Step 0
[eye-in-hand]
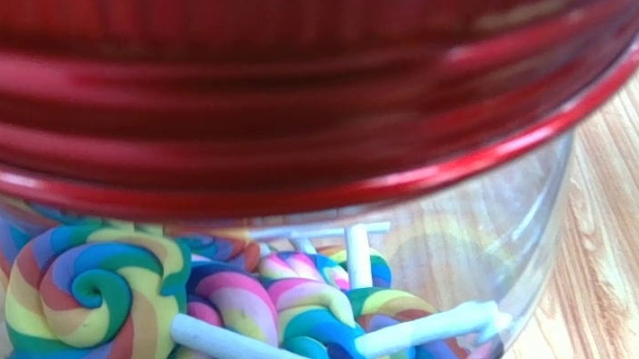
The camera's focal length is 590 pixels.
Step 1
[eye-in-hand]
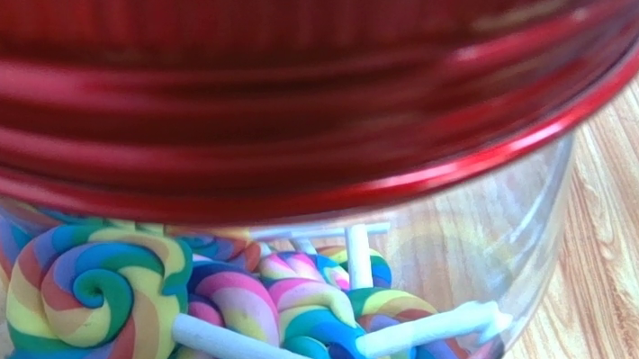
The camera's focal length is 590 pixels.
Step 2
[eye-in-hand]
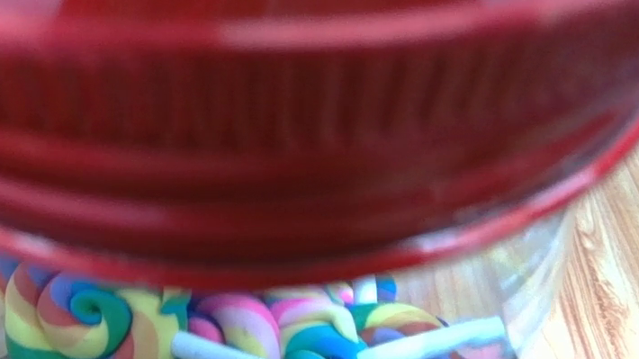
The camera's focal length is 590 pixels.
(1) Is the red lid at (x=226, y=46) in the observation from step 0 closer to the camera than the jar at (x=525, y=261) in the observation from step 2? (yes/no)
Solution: yes
